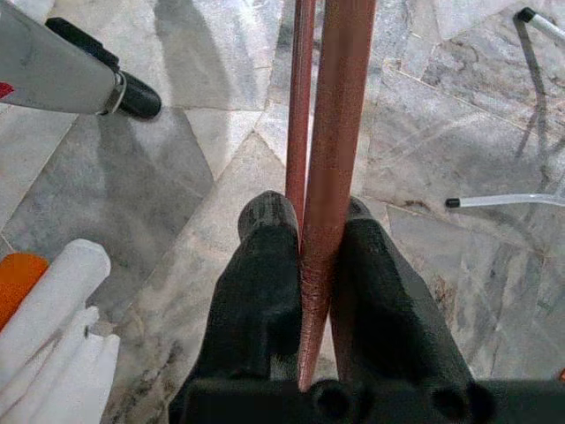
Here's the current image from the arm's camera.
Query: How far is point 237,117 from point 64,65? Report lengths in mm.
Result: That's roughly 443 millimeters.
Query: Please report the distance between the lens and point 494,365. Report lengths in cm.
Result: 104.7 centimeters from the camera.
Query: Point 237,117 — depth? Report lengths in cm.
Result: I'd estimate 72.8 centimeters.
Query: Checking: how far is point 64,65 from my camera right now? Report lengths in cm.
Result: About 29.9 centimeters.
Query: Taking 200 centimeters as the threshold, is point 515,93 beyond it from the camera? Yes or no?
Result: No
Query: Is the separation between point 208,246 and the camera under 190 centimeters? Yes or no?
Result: Yes
